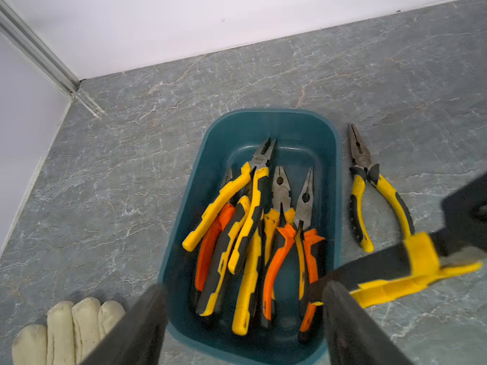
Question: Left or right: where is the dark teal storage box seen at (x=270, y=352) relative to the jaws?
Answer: right

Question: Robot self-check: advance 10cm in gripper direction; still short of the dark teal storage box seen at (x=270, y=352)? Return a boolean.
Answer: false

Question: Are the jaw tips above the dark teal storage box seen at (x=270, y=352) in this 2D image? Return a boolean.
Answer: true

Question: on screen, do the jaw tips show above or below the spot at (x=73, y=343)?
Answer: above

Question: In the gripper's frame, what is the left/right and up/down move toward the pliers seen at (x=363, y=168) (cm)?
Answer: 15.4cm to the right and 5.6cm down

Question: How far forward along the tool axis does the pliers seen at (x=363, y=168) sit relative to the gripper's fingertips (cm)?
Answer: 20.1cm

